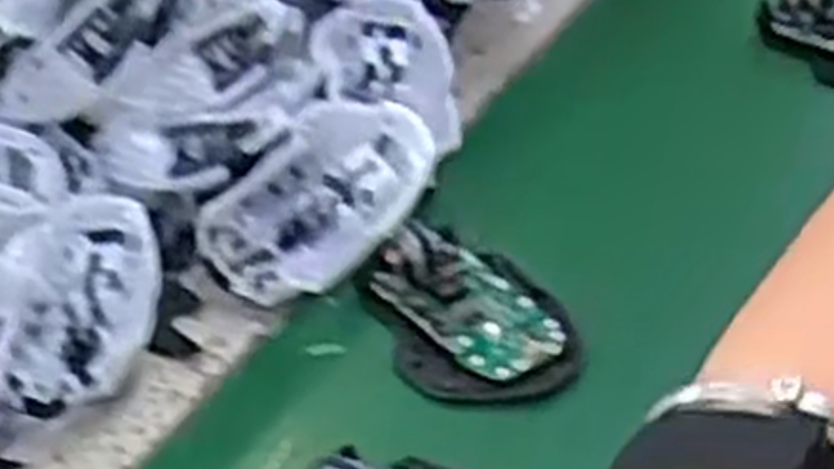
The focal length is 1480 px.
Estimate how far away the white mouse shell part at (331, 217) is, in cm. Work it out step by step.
Endpoints: (227, 291), (411, 112)
Physical size ≈ 11.7 cm
Size in the image = √((411 − 227)² + (291 − 112)²) = 257 px
Depth = focal length × physical size ÷ size in the image = 1480 × 11.7 ÷ 257 = 67.4 cm
